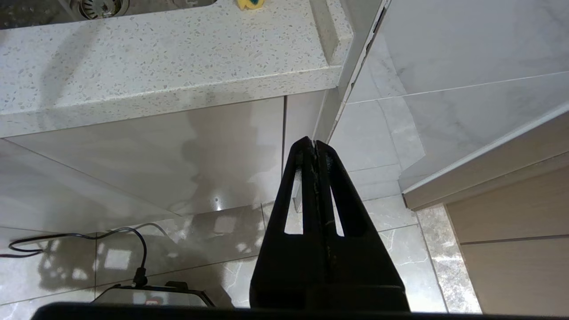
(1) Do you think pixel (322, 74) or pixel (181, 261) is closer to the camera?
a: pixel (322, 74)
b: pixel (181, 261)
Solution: a
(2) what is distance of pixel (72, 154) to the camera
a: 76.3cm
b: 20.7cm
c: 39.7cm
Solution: c
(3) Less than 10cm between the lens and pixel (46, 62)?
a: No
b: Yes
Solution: a
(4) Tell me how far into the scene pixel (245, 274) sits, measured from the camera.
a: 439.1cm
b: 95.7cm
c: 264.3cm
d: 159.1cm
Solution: b
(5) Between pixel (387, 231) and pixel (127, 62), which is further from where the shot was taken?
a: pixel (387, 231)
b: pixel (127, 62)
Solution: a
